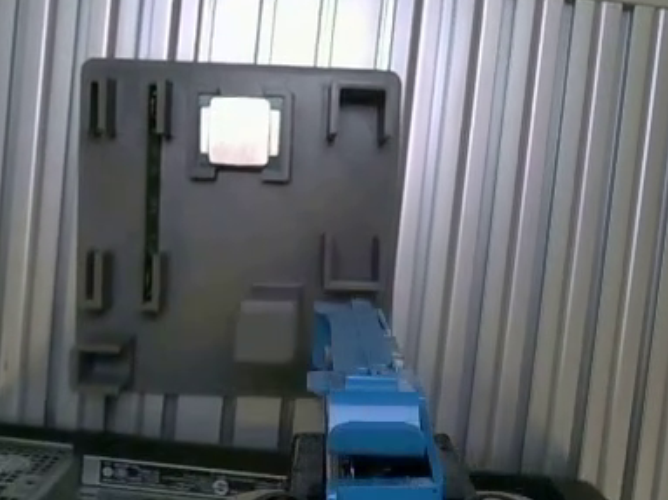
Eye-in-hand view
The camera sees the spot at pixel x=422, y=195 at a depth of 18 inches.
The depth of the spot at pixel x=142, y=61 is 17 inches.
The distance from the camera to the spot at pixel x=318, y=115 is 17 inches.
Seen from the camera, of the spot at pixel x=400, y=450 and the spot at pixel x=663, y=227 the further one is the spot at pixel x=663, y=227.
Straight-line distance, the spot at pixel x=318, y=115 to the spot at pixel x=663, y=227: 10 inches.
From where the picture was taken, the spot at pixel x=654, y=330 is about 18 inches away.
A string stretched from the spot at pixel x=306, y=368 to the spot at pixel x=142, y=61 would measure 9 inches.
